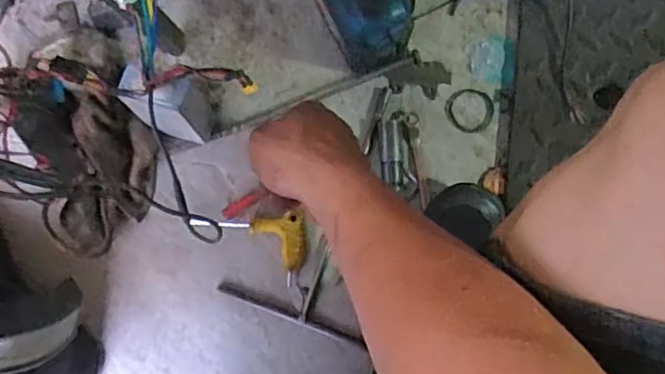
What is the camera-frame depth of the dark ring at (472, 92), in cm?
71.1
